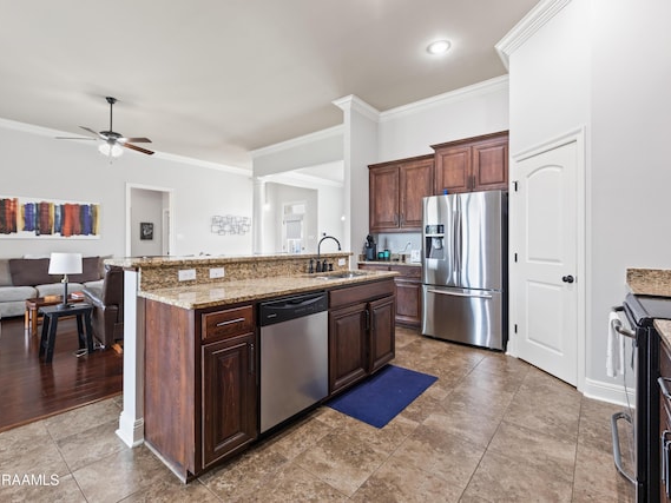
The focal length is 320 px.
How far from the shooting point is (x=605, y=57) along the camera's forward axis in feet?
7.88

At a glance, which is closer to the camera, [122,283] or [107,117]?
[122,283]

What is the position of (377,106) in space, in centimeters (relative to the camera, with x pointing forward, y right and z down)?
(484, 63, -216)

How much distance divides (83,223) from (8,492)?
5674 millimetres

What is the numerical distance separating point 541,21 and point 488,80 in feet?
3.72

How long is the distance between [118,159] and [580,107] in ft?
24.4

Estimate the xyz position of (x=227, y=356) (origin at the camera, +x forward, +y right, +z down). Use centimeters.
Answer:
(167, -56, 55)

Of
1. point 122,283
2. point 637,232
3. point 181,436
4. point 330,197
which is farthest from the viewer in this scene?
point 330,197

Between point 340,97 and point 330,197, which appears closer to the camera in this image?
point 340,97

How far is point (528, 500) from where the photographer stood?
59.5 inches

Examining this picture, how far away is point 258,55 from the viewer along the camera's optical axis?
351 centimetres

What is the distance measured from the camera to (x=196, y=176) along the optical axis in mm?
7700

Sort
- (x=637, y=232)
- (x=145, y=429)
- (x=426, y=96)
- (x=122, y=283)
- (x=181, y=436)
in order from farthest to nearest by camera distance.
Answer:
(x=426, y=96) → (x=122, y=283) → (x=637, y=232) → (x=145, y=429) → (x=181, y=436)

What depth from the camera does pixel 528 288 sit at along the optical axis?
316 centimetres

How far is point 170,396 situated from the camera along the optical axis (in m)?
1.70

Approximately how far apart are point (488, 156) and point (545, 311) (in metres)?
1.85

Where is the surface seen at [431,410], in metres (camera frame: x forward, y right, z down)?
(2.32, 0.68, 1.14)

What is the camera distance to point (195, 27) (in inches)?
119

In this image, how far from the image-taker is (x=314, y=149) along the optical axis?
19.8 feet

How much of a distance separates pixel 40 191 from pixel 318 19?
5690 millimetres

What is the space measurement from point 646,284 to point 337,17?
10.5 feet

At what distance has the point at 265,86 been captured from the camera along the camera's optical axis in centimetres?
419

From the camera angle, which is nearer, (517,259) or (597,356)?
(597,356)
